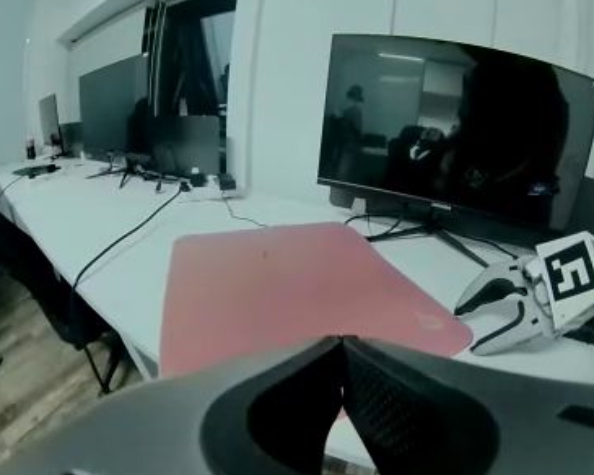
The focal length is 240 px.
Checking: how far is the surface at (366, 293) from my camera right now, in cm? about 38.5 centimeters
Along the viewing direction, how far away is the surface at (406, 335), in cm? about 30.4 centimeters
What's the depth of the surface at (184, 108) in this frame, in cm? about 135.9 centimeters
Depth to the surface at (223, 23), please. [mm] about 1044 millimeters
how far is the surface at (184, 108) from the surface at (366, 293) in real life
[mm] about 1544 millimeters
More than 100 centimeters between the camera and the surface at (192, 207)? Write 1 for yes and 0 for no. 0
